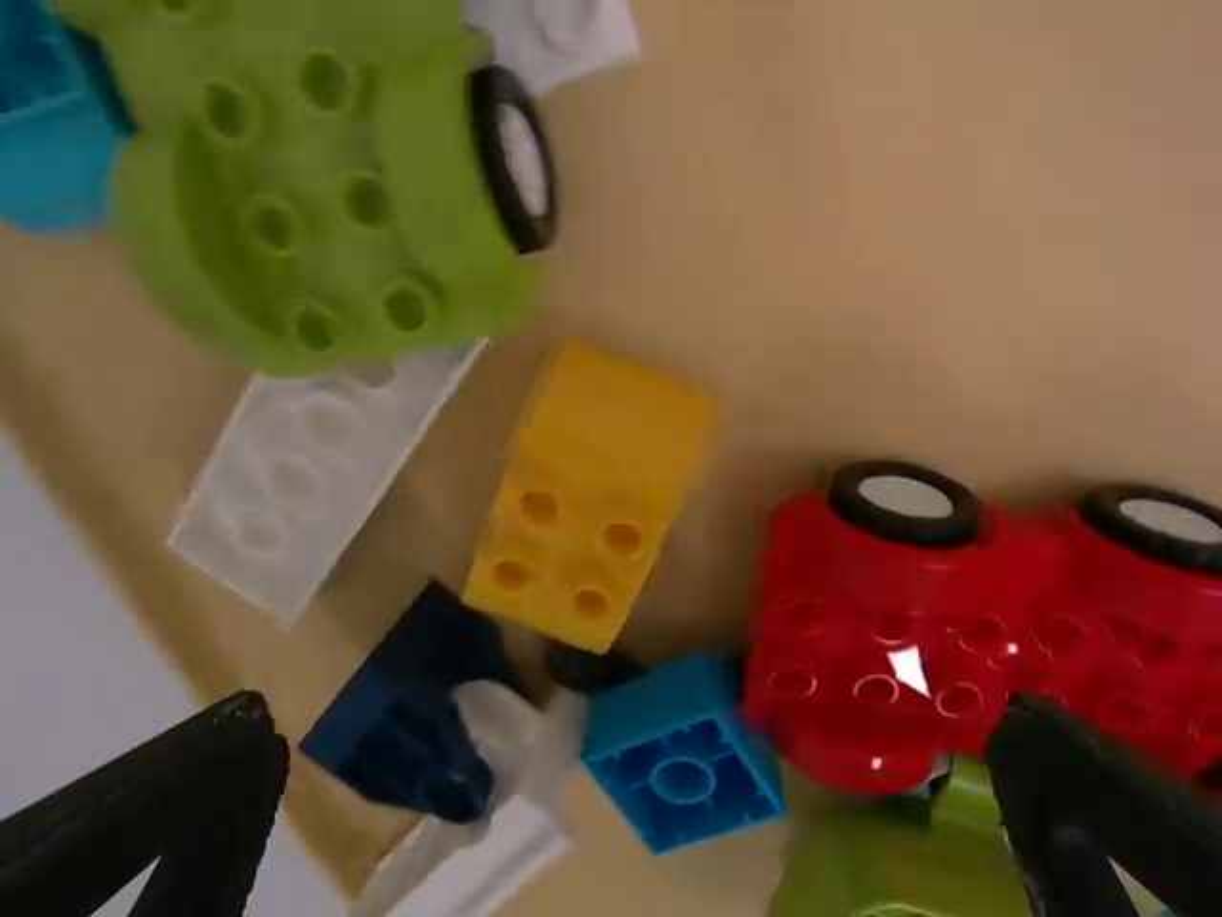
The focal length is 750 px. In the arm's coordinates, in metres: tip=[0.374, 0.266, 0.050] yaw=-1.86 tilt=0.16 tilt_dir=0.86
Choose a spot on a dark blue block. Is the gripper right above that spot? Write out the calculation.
Dark blue block: at (411, 709)
Going straight down, the gripper lands at: (669, 550)
Error right in the image ≈ -0.049 m
Error up in the image ≈ -0.034 m
Image right, in the arm's axes = (cos(yaw), sin(yaw)) = (cos(-1.86), sin(-1.86)) = (-0.285, -0.958)
Image up, in the arm's axes = (-sin(yaw), cos(yaw)) = (0.958, -0.285)
Move = error right × image right + error up × image up = -0.049 × (-0.285, -0.958) + (-0.034) × (0.958, -0.285) = (-0.019, 0.057) m
Target = tip + move = (0.374, 0.266) + (-0.019, 0.057) = (0.355, 0.323) m
Distance to move = √((-0.019)² + 0.057²) = 0.060 m
Lined up (within 0.02 m)? 0.060 ≥ 0.02, so no
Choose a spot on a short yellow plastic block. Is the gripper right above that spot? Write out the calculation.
Short yellow plastic block: at (596, 480)
Going straight down, the gripper lands at: (669, 550)
Error right in the image ≈ -0.013 m
Error up in the image ≈ 0.014 m
Image right, in the arm's axes = (cos(yaw), sin(yaw)) = (cos(-1.86), sin(-1.86)) = (-0.285, -0.958)
Image up, in the arm's axes = (-sin(yaw), cos(yaw)) = (0.958, -0.285)
Move = error right × image right + error up × image up = -0.013 × (-0.285, -0.958) + 0.014 × (0.958, -0.285) = (0.017, 0.008) m
Target = tip + move = (0.374, 0.266) + (0.017, 0.008) = (0.391, 0.274) m
Distance to move = √(0.017² + 0.008²) = 0.019 m
Lined up (within 0.02 m)? 0.019 < 0.02, so yes
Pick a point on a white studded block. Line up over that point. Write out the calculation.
White studded block: at (316, 469)
Going straight down, the gripper lands at: (669, 550)
Error right in the image ≈ -0.072 m
Error up in the image ≈ 0.011 m
Image right, in the arm's axes = (cos(yaw), sin(yaw)) = (cos(-1.86), sin(-1.86)) = (-0.285, -0.958)
Image up, in the arm's axes = (-sin(yaw), cos(yaw)) = (0.958, -0.285)
Move = error right × image right + error up × image up = -0.072 × (-0.285, -0.958) + 0.011 × (0.958, -0.285) = (0.031, 0.066) m
Target = tip + move = (0.374, 0.266) + (0.031, 0.066) = (0.405, 0.332) m
Distance to move = √(0.031² + 0.066²) = 0.073 m
Lined up before moving (within 0.02 m)? 0.073 ≥ 0.02, so no
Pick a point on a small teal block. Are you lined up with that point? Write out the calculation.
Small teal block: at (682, 755)
Going straight down, the gripper lands at: (669, 550)
Error right in the image ≈ 0.003 m
Error up in the image ≈ -0.043 m
Image right, in the arm's axes = (cos(yaw), sin(yaw)) = (cos(-1.86), sin(-1.86)) = (-0.285, -0.958)
Image up, in the arm's axes = (-sin(yaw), cos(yaw)) = (0.958, -0.285)
Move = error right × image right + error up × image up = 0.003 × (-0.285, -0.958) + (-0.043) × (0.958, -0.285) = (-0.042, 0.009) m
Target = tip + move = (0.374, 0.266) + (-0.042, 0.009) = (0.332, 0.275) m
Distance to move = √((-0.042)² + 0.009²) = 0.043 m
Lined up (within 0.02 m)? 0.043 ≥ 0.02, so no
